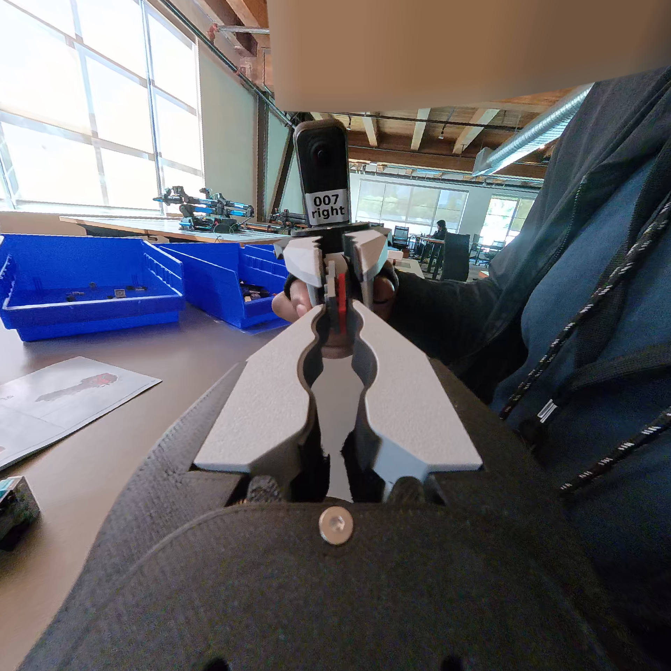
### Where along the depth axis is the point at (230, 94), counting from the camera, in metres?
4.264 m

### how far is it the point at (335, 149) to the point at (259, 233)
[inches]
109.4 in

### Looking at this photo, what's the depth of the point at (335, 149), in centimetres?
23.5 cm

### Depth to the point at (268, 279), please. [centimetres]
69.1 cm

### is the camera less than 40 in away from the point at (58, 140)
no

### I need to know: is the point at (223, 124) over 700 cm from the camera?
no

